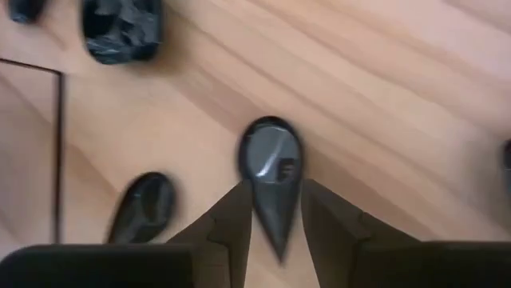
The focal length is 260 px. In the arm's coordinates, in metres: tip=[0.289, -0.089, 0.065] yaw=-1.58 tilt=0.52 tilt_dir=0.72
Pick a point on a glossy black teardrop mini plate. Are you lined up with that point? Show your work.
Glossy black teardrop mini plate: pixel (270, 152)
Going straight down, the gripper lands at: (308, 174)
Gap right in the picture ~ -0.024 m
Gap up in the picture ~ 0.016 m
Picture right, in the arm's axes = (cos(yaw), sin(yaw)) = (cos(-1.58), sin(-1.58)) = (-0.009, -1.000)
Picture up, in the arm's axes = (-sin(yaw), cos(yaw)) = (1.000, -0.009)
Move = gap right * picture right + gap up * picture up = -0.024 * (-0.009, -1.000) + 0.016 * (1.000, -0.009) = (0.016, 0.024) m
New position = tip + move = (0.289, -0.089) + (0.016, 0.024) = (0.305, -0.065) m
Length of the move = sqrt(0.016**2 + 0.024**2) = 0.029 m
Lined up (within 0.02 m)? 0.029 >= 0.02, so no
